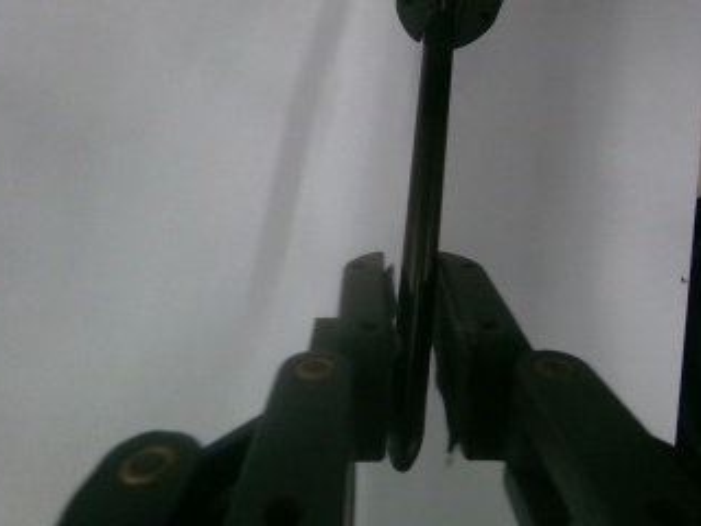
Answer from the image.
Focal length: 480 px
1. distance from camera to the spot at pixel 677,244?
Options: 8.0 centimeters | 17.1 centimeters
17.1 centimeters
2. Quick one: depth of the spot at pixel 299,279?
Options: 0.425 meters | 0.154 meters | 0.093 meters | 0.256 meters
0.154 meters
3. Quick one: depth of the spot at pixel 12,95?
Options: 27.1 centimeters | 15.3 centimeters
15.3 centimeters
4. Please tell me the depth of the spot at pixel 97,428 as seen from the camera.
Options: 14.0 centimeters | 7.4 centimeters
14.0 centimeters
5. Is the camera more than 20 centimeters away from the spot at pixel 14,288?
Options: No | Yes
No
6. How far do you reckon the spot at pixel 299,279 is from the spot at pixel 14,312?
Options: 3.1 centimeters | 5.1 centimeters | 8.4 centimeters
8.4 centimeters
